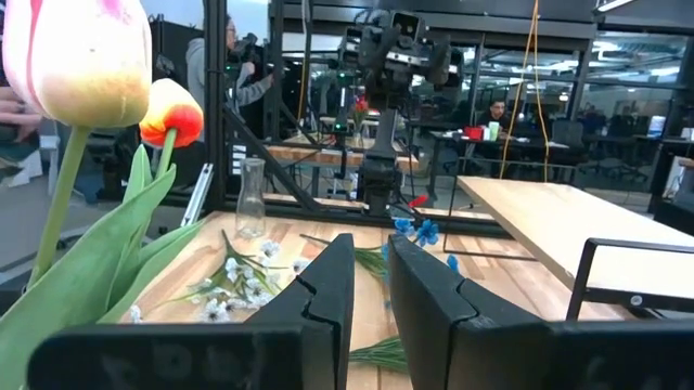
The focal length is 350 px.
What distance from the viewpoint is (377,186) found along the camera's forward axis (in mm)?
765

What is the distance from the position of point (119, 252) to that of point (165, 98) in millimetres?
88

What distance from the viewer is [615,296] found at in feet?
0.80

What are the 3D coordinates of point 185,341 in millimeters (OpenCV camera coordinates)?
(-15, 15, 34)

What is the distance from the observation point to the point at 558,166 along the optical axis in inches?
171.31

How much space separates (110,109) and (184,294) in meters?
0.42

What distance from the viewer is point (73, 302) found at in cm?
12.9

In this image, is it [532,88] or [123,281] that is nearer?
[123,281]

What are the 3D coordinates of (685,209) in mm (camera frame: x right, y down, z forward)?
(2744, 144, 2814)

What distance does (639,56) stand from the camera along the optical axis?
414.3 cm

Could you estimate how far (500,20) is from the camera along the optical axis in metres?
4.39

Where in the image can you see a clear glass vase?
(249, 197)

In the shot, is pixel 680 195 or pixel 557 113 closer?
pixel 680 195

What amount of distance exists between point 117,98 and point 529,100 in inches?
201.45

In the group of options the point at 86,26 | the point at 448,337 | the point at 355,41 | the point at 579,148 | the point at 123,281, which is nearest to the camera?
the point at 448,337

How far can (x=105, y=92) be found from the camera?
0.10m

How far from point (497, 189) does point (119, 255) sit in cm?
52.4

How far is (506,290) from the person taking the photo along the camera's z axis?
536 millimetres
